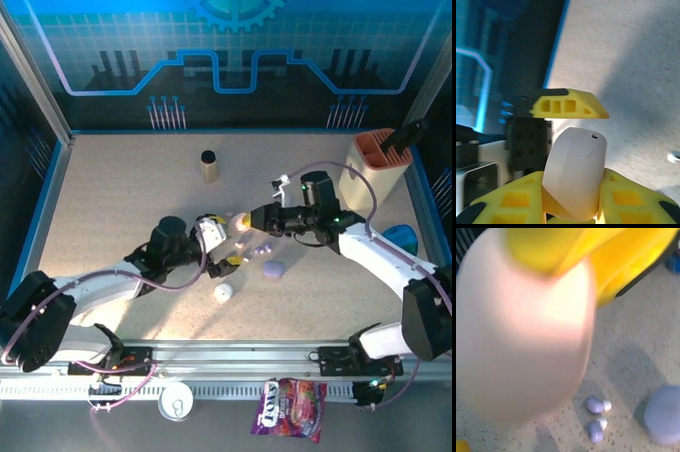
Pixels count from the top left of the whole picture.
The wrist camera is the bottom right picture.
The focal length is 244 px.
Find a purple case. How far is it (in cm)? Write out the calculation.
Pixel: (670, 413)
Opposite edges: (657, 442), (678, 386)
Apparent span = sqrt((678 - 657)**2 + (442 - 386)**2) = 60 px
Physical span ~ 5.9 cm
Depth = focal length * physical span / apparent span = 244 * 5.9 / 60 = 24.0 cm
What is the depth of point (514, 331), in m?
0.065
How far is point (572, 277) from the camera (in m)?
0.064
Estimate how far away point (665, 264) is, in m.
0.444
